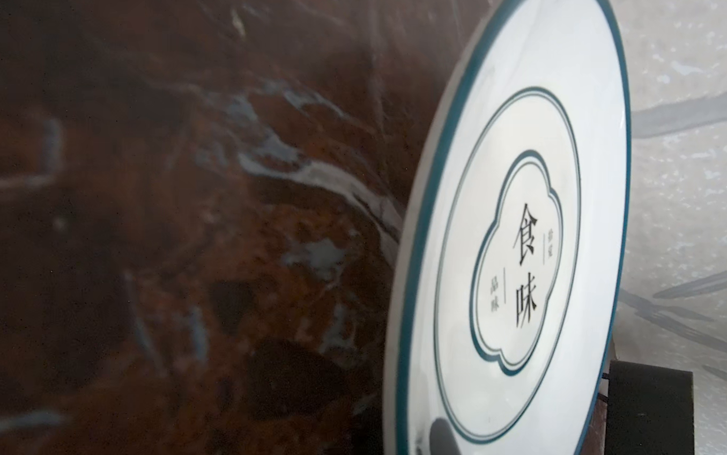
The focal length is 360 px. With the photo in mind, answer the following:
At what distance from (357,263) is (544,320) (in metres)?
0.120

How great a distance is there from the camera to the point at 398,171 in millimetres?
105

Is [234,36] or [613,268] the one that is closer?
[234,36]

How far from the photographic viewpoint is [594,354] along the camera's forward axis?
0.600 feet

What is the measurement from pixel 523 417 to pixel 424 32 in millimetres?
153

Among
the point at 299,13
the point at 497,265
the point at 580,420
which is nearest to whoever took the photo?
the point at 299,13

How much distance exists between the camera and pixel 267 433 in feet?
0.247

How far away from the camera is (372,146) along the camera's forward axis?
0.318 feet

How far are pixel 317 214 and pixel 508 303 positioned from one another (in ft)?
0.305

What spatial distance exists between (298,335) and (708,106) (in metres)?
0.311

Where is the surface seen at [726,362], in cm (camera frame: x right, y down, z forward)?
(42.9, 15.0, 36.3)

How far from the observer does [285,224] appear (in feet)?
0.258

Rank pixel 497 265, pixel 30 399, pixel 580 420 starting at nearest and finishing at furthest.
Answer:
pixel 30 399, pixel 497 265, pixel 580 420

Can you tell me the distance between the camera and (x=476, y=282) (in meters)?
0.117

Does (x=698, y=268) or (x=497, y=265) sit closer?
(x=497, y=265)

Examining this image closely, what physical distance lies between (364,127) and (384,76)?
0.017 m

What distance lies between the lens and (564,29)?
0.110m

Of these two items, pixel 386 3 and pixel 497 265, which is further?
pixel 497 265

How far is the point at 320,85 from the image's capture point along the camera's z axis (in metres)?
0.085

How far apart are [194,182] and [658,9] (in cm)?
28.6

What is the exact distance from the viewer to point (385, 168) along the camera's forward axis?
10.1cm

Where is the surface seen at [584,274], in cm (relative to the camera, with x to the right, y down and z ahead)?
(12.1, 2.4, 18.1)

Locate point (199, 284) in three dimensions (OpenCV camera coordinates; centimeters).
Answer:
(-2.8, 0.9, 6.7)
